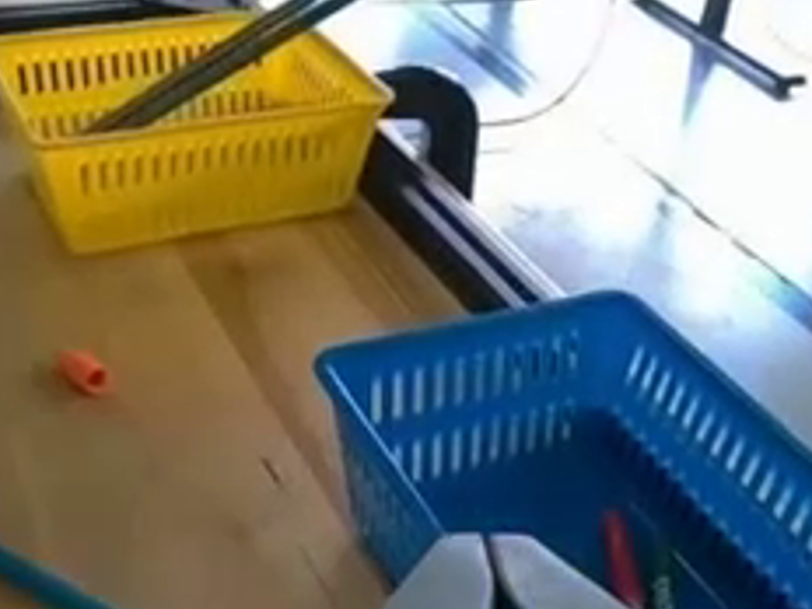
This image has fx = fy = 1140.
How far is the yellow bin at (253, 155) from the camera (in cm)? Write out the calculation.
Real size ≈ 14.5 cm
Edge pixels: (29, 145), (384, 108)
Apparent size = √((384 - 29)² + (145 - 108)²) = 357 px
Distance from the camera = focal length × real size / apparent size = 1140 × 14.5 / 357 = 46.3 cm
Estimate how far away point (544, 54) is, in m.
2.970
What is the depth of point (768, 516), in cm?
32.3
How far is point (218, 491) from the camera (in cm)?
35.9
